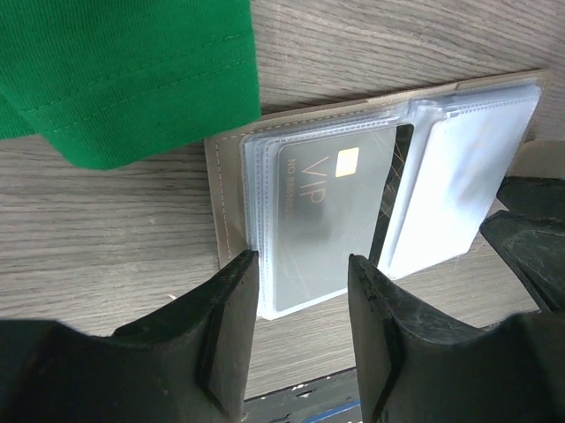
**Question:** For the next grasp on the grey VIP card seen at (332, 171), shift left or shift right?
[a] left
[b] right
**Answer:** [b]

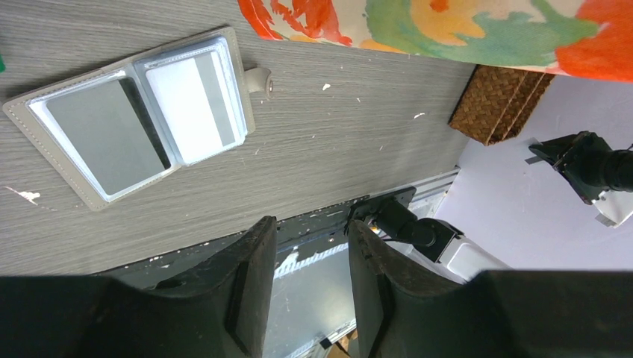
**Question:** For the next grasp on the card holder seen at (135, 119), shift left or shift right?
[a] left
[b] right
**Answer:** [a]

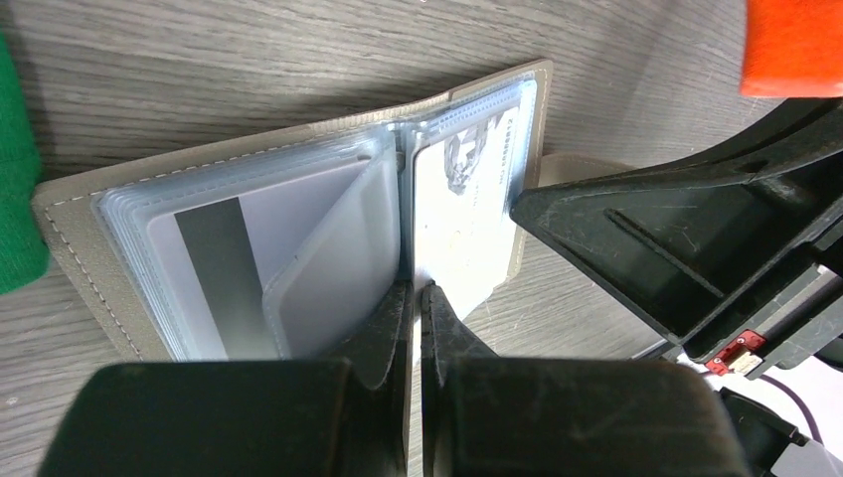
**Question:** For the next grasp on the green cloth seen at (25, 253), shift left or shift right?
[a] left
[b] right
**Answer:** [a]

